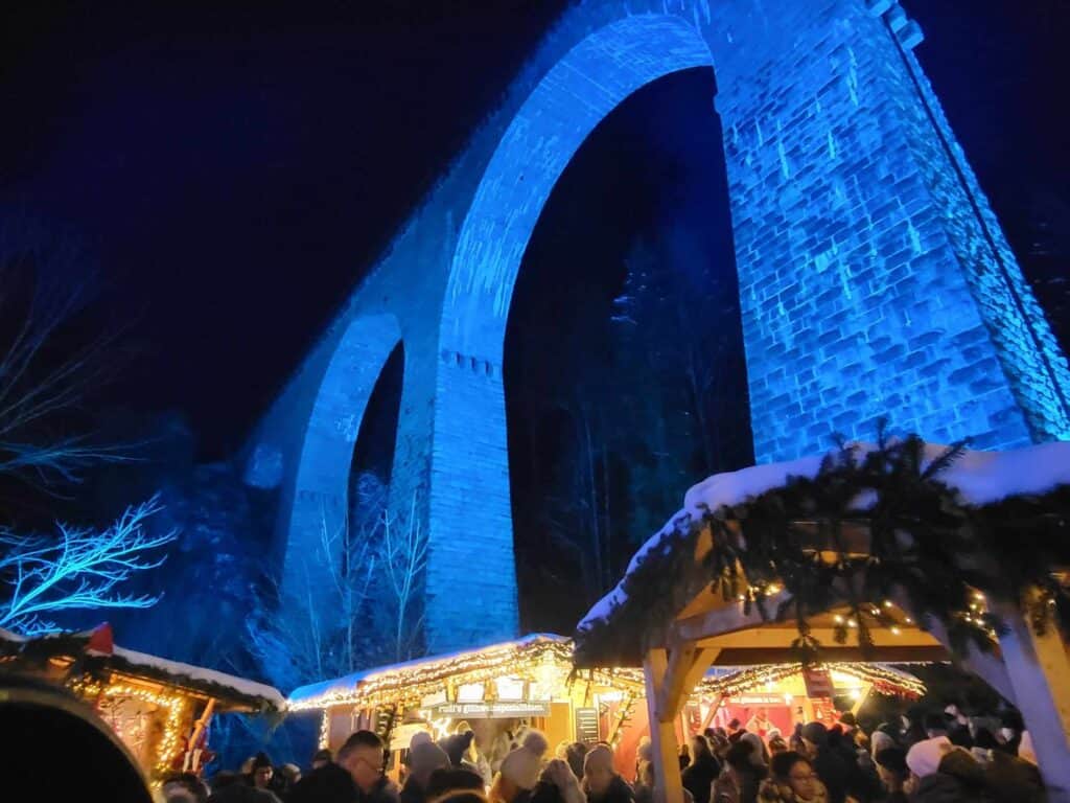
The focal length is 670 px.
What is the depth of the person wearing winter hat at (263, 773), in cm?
546.1
